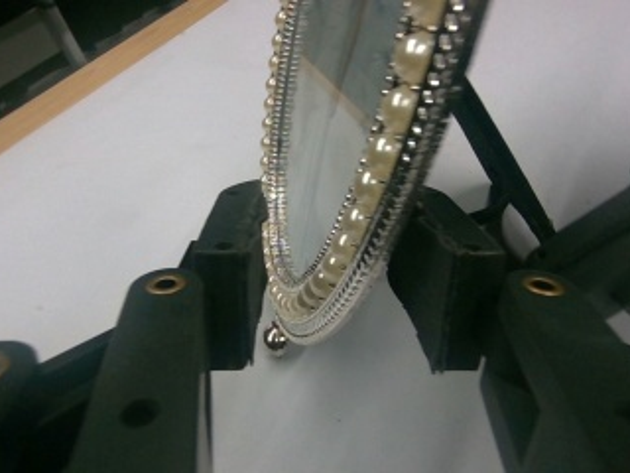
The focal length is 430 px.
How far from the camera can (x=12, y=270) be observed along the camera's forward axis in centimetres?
20.9

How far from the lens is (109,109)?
306mm

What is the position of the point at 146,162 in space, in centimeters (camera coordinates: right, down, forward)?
(-10.2, -4.5, 25.5)

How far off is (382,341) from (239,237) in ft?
0.304

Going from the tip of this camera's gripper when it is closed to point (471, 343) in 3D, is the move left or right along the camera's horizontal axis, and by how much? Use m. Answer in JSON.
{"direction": "right", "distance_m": 0.029}

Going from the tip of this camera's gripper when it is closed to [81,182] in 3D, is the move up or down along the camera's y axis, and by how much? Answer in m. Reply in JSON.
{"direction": "up", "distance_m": 0.028}

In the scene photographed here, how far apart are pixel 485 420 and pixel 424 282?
0.250 ft

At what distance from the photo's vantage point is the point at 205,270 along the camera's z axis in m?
0.079

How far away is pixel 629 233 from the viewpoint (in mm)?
118

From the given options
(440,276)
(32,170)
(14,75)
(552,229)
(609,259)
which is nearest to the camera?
(440,276)

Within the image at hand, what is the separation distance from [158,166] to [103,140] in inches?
2.32

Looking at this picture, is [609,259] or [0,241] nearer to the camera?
[609,259]

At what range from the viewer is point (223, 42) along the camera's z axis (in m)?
0.359

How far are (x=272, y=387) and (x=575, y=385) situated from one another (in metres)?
0.115

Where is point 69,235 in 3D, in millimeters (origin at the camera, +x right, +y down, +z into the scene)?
(-129, -1, 220)

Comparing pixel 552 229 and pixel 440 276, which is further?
pixel 552 229

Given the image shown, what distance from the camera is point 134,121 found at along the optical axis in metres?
0.290

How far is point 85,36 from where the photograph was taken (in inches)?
63.85

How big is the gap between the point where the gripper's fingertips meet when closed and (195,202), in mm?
134

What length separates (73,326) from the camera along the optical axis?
182 mm

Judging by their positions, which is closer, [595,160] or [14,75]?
[595,160]

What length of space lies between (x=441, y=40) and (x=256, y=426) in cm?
13.0

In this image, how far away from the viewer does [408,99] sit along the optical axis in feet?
0.213

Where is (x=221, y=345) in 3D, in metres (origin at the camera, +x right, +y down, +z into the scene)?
(-0.018, 0.021, 0.083)

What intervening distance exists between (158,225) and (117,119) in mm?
124

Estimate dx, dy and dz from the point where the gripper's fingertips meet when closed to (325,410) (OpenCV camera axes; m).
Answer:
(0.002, 0.063, 0.037)

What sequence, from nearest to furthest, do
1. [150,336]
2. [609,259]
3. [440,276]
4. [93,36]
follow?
[150,336] → [440,276] → [609,259] → [93,36]
